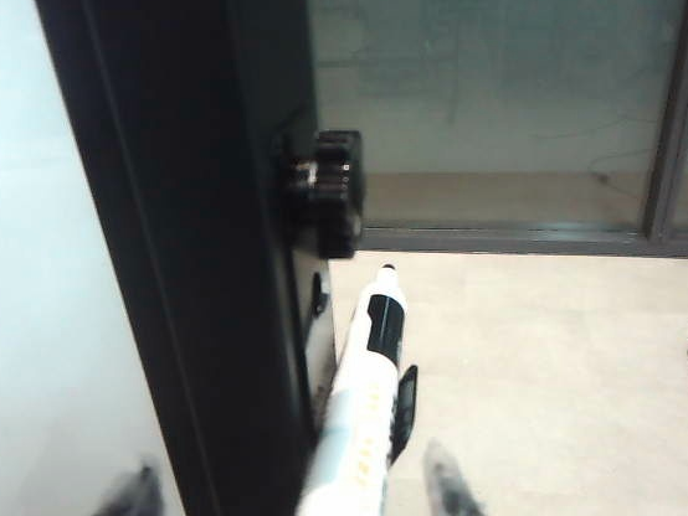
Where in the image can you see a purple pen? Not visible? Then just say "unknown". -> unknown
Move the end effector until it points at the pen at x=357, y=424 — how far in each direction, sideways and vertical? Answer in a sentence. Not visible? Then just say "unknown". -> Move 11 millimetres to the right and 0 millimetres up to align with the pen at x=357, y=424.
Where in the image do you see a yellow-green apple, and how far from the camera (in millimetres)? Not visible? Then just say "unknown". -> unknown
